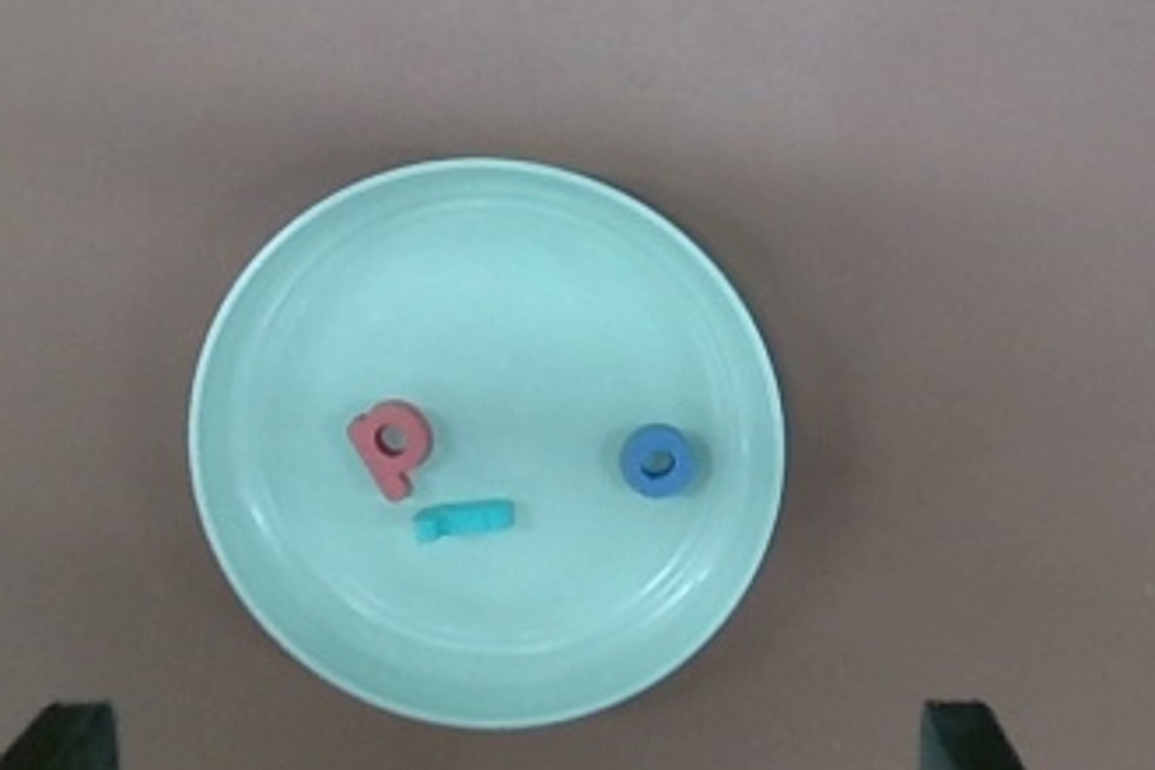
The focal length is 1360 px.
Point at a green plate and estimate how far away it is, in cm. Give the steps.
Pixel: (516, 299)
Edges: (279, 235), (694, 651)
Span in the image = sqrt((694 - 279)^2 + (651 - 235)^2) = 588 px
Real span: about 19.8 cm
Distance = focal length * real span / span in the image = 1360 * 19.8 / 588 = 45.8 cm
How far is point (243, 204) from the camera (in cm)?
46.6
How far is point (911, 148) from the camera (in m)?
0.456
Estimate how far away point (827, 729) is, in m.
0.492
